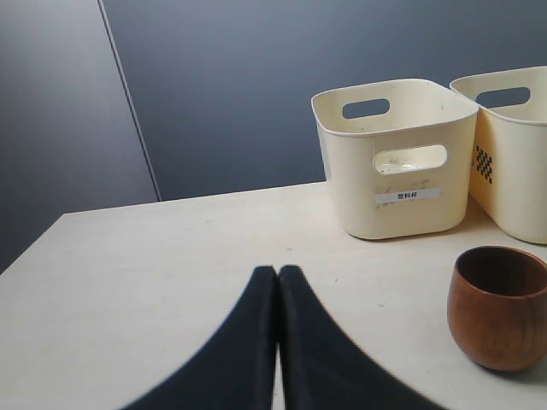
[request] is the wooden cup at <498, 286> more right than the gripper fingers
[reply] Yes.
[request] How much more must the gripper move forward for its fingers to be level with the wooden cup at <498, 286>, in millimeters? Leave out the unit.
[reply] 217
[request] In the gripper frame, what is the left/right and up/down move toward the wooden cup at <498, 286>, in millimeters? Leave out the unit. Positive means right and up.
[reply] (197, -141)
